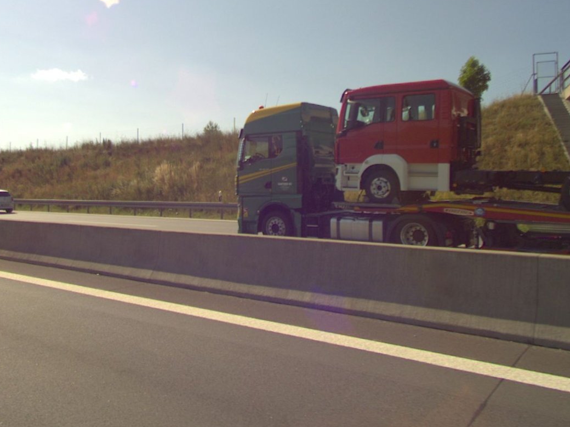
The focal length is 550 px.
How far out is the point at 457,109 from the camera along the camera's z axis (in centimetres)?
1220

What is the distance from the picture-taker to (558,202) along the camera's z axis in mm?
12822

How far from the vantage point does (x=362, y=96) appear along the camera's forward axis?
13310 millimetres

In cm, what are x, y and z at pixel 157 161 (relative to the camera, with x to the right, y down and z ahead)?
(-921, -362, 3837)

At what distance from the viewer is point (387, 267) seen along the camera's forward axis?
6.28m

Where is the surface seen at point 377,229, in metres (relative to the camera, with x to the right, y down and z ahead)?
(2.08, 0.35, 13.30)

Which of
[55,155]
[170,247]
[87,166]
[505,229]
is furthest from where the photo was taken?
[55,155]

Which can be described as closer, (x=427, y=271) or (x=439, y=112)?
(x=427, y=271)

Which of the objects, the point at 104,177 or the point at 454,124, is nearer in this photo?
the point at 454,124

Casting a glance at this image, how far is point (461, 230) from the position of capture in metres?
12.2

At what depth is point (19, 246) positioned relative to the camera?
10101mm

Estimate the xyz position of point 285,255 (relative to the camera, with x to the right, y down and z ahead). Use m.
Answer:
(-0.02, 0.51, 7.02)

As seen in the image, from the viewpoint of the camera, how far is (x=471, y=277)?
232 inches

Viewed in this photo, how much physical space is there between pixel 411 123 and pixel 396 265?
7.11 meters

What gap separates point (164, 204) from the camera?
90.0 feet

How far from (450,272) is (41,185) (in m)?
42.6

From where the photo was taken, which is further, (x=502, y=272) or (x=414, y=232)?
(x=414, y=232)

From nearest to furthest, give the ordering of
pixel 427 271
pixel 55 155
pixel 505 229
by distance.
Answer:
pixel 427 271 < pixel 505 229 < pixel 55 155

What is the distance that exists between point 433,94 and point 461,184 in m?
2.27

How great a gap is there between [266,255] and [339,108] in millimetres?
7259

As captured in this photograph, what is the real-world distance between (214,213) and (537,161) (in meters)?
20.6

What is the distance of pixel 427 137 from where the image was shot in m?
12.6

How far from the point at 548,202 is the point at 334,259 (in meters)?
8.07
